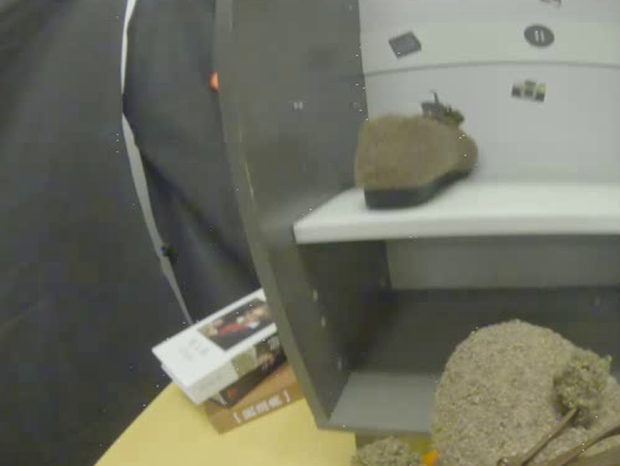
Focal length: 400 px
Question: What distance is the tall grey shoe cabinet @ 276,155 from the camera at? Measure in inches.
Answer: 13

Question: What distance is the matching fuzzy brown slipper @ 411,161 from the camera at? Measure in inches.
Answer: 12

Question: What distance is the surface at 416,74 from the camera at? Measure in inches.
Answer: 19

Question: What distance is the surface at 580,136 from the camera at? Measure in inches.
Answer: 16

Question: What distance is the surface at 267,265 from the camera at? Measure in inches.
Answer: 12

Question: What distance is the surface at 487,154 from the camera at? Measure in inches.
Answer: 19

